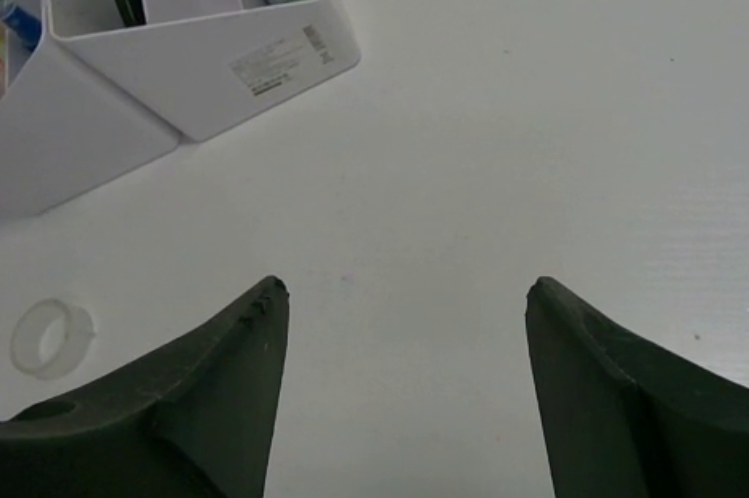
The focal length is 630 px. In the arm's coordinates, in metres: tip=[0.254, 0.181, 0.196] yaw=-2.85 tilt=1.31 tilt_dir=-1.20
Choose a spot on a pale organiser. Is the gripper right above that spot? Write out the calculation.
Pale organiser: at (216, 69)
Going straight down, the gripper lands at: (530, 406)
Offset right in the image: about -0.175 m
Offset up in the image: about 0.210 m
Image right, in the arm's axes = (cos(yaw), sin(yaw)) = (cos(-2.85), sin(-2.85)) = (-0.958, -0.287)
Image up, in the arm's axes = (-sin(yaw), cos(yaw)) = (0.287, -0.958)
Move = offset right * image right + offset up * image up = -0.175 * (-0.958, -0.287) + 0.210 * (0.287, -0.958) = (0.228, -0.151) m
Goal = tip + move = (0.254, 0.181) + (0.228, -0.151) = (0.482, 0.030) m
Length of the move = sqrt(0.228^2 + (-0.151)^2) = 0.273 m
Lined up (within 0.02 m)? 0.273 >= 0.02, so no
